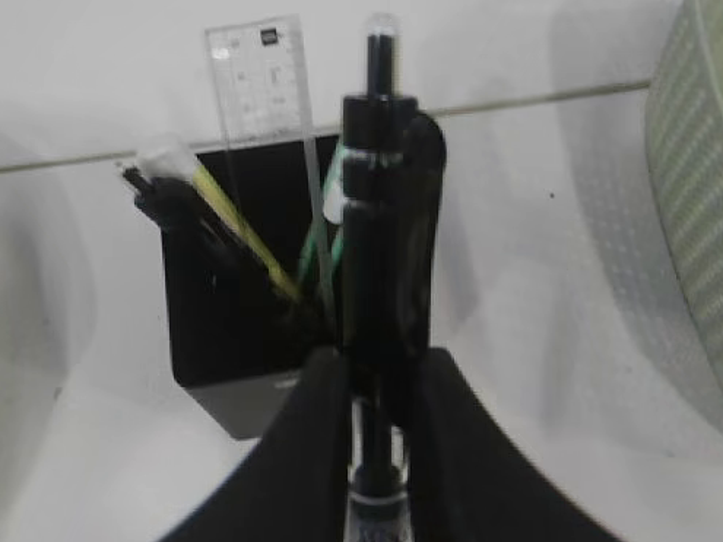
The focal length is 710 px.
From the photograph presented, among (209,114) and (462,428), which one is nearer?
(462,428)

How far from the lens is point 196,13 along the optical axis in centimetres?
37.5

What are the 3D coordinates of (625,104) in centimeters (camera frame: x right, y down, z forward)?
(13.4, -8.4, 35.6)

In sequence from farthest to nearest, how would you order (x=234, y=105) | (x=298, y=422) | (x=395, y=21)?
(x=395, y=21), (x=234, y=105), (x=298, y=422)

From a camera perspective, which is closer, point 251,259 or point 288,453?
point 288,453

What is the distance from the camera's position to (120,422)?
1.001 ft

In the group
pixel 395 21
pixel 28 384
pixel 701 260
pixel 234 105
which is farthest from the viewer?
pixel 395 21

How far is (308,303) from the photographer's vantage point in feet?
0.844

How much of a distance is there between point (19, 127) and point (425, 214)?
308mm

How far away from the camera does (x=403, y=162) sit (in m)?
0.101

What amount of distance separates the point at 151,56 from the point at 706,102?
26.3 centimetres

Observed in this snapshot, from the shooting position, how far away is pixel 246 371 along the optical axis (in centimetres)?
21.3

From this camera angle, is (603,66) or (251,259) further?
(603,66)

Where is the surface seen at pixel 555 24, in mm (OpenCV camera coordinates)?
(104, -132, 373)

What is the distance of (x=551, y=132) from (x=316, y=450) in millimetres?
296

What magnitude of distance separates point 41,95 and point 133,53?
4.9cm

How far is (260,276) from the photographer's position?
243 mm

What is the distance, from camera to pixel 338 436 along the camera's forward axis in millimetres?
90

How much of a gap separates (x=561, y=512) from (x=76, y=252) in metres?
0.298

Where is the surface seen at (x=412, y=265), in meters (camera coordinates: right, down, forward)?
(0.008, -0.001, 0.109)

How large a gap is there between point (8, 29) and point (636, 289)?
1.106ft

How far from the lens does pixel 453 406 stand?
0.096m

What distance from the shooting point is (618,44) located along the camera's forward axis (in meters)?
0.369
